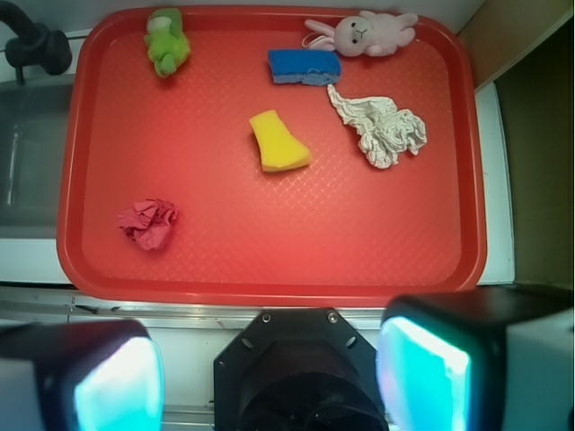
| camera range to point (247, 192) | 0.291 m |
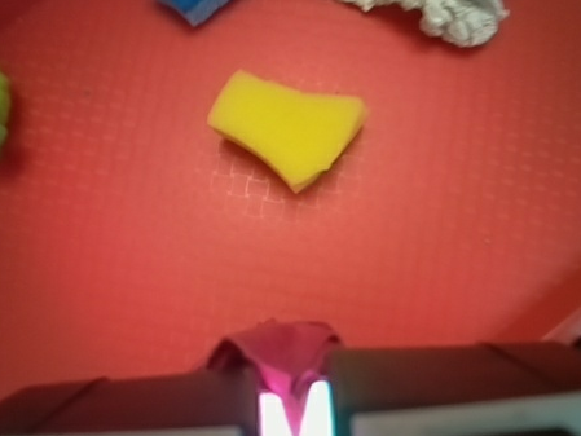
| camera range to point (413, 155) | 0.200 m |
